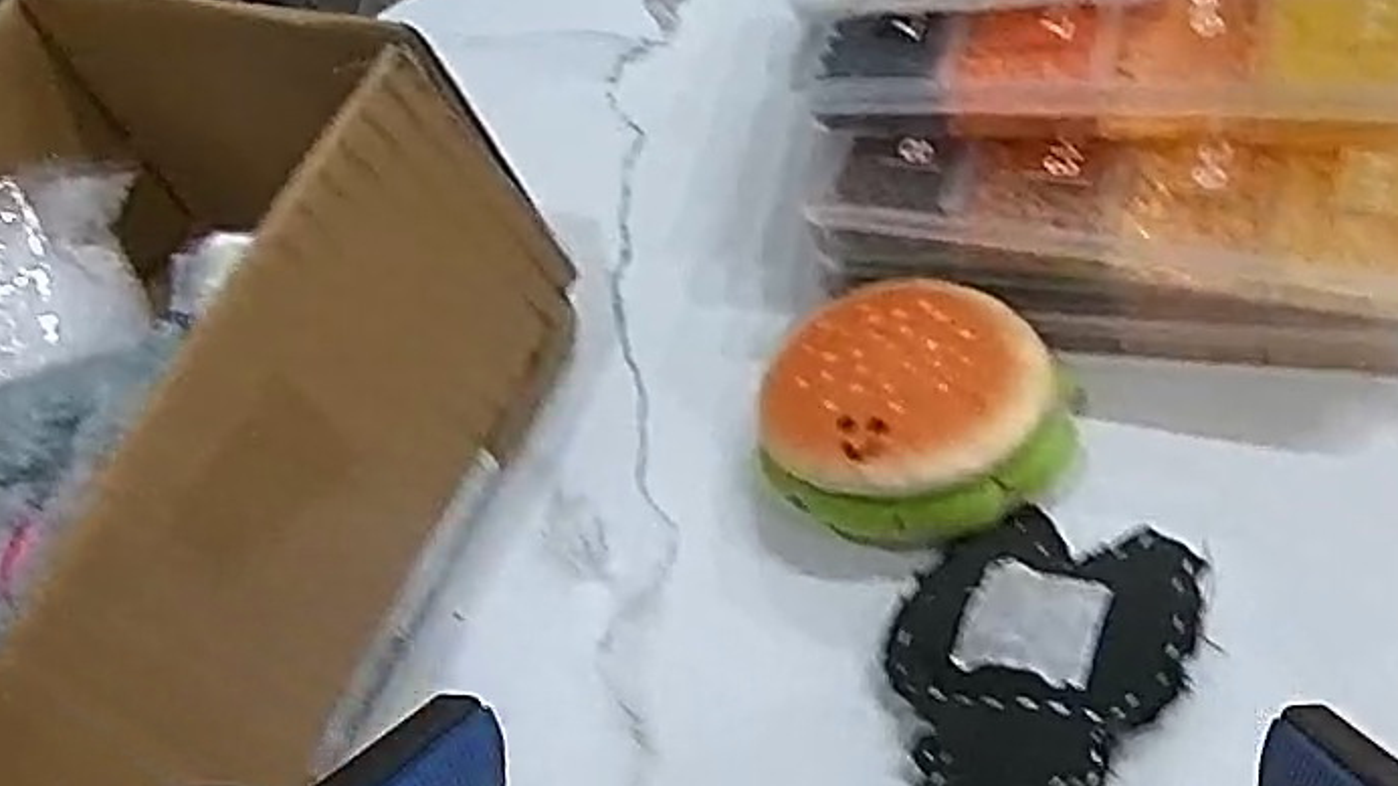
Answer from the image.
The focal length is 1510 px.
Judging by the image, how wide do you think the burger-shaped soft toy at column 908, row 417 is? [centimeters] 5.9
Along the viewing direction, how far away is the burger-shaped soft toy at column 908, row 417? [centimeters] 28.0
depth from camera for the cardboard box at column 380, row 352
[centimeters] 28.2
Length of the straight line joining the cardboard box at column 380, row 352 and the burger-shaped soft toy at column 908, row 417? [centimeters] 10.3
